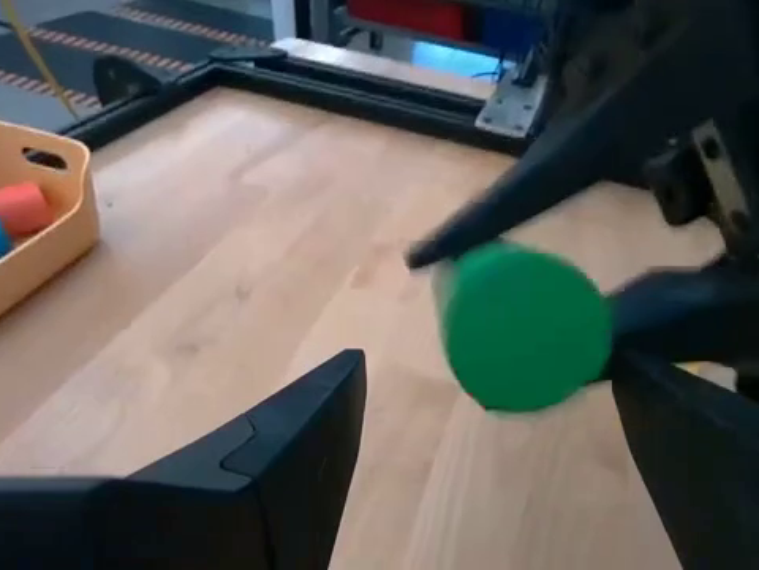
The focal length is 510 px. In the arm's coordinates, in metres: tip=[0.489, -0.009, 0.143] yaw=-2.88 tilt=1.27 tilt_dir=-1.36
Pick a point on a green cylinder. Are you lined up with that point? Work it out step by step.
Green cylinder: at (524, 309)
Spot straight below the gripper: (486, 379)
Gap right in the image ≈ 0.002 m
Gap up in the image ≈ -0.005 m, after correcting for the viewing angle (in raw pixels, the point is above the landing spot)
Image right, in the arm's axes = (cos(yaw), sin(yaw)) = (cos(-2.88), sin(-2.88)) = (-0.966, -0.259)
Image up, in the arm's axes = (-sin(yaw), cos(yaw)) = (0.259, -0.966)
Move = gap right × image right + gap up × image up = 0.002 × (-0.966, -0.259) + (-0.005) × (0.259, -0.966) = (-0.003, 0.004) m
Goal = tip + move = (0.489, -0.009) + (-0.003, 0.004) = (0.486, -0.005) m
Length of the move = √((-0.003)² + 0.004²) = 0.005 m
Lined up (within 0.02 m)? 0.005 < 0.02, so yes
